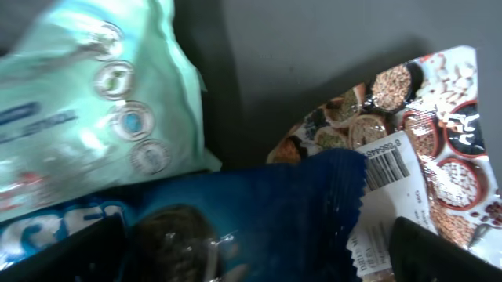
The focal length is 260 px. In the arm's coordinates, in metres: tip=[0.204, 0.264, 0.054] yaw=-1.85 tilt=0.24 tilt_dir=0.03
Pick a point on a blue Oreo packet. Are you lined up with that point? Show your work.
Blue Oreo packet: pixel (252, 225)
Spot straight below the gripper: (249, 231)
Offset right in the image ≈ 0.002 m
Offset up in the image ≈ 0.009 m
Image right, in the arm's axes = (cos(yaw), sin(yaw)) = (cos(-1.85), sin(-1.85)) = (-0.276, -0.961)
Image up, in the arm's axes = (-sin(yaw), cos(yaw)) = (0.961, -0.276)
Move = offset right · image right + offset up · image up = 0.002 · (-0.276, -0.961) + 0.009 · (0.961, -0.276) = (0.008, -0.004) m
Target = tip + move = (0.204, 0.264) + (0.008, -0.004) = (0.212, 0.260) m
Distance to move = √(0.008² + (-0.004)²) = 0.009 m
Lined up (within 0.02 m)? 0.009 < 0.02, so yes
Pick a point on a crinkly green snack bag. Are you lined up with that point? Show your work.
Crinkly green snack bag: pixel (102, 108)
Spot straight below the gripper: (249, 231)
Offset right in the image ≈ -0.055 m
Offset up in the image ≈ 0.044 m
Image right, in the arm's axes = (cos(yaw), sin(yaw)) = (cos(-1.85), sin(-1.85)) = (-0.276, -0.961)
Image up, in the arm's axes = (-sin(yaw), cos(yaw)) = (0.961, -0.276)
Move = offset right · image right + offset up · image up = -0.055 · (-0.276, -0.961) + 0.044 · (0.961, -0.276) = (0.057, 0.041) m
Target = tip + move = (0.204, 0.264) + (0.057, 0.041) = (0.261, 0.305) m
Distance to move = √(0.057² + 0.041²) = 0.070 m
Lined up (within 0.02 m)? 0.070 ≥ 0.02, so no
